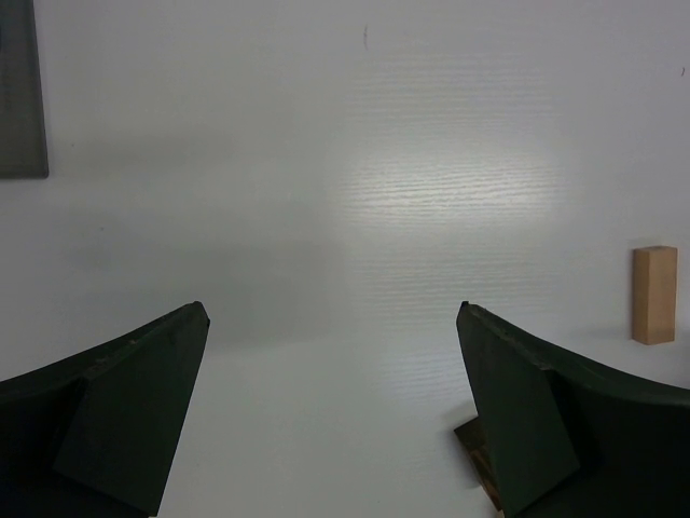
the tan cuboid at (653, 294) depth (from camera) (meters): 0.318
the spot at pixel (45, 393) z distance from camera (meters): 0.071
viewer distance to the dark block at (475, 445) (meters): 0.312
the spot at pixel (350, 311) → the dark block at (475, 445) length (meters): 0.137
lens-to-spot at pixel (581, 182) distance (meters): 0.310
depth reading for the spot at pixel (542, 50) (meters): 0.290
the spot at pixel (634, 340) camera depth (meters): 0.339
